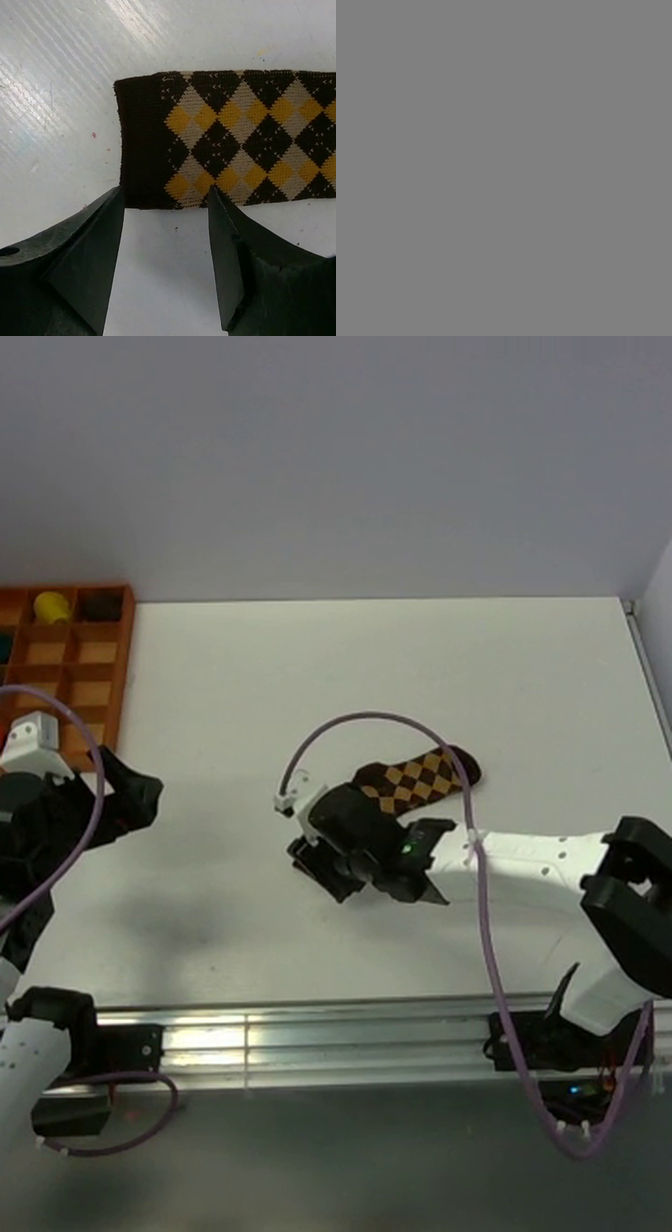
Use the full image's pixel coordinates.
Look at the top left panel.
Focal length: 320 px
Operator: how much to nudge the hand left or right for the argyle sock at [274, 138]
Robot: 6.0 centimeters to the right, roughly.
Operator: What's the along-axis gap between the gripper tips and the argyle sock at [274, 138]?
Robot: Approximately 4.1 centimeters.
